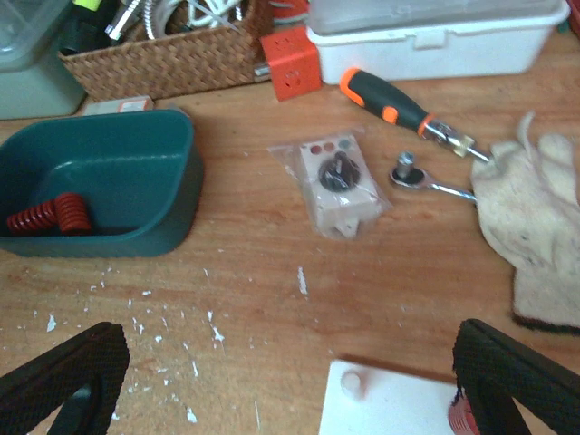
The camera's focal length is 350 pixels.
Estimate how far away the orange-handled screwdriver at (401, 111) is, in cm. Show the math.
Actual span: about 18.4 cm
Edge pixels: (343, 76), (486, 162)
Span in the image = sqrt((486 - 343)^2 + (162 - 76)^2) = 167 px
Depth = focal length * actual span / span in the image = 350 * 18.4 / 167 = 38.6 cm
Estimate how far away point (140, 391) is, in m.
0.298
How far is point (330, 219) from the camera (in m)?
0.328
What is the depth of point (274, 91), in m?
0.472
